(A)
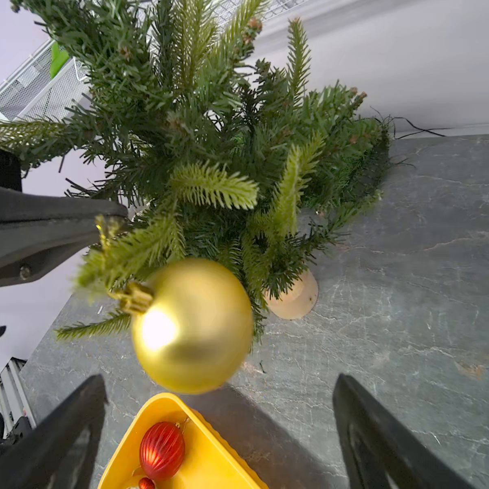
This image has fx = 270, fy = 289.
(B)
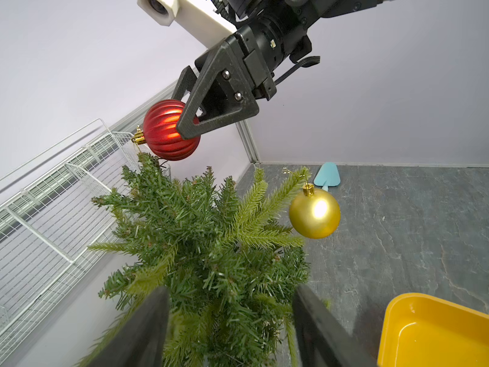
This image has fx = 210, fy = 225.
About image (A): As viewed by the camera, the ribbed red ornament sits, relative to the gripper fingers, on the left.
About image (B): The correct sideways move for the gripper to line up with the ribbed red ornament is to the left.
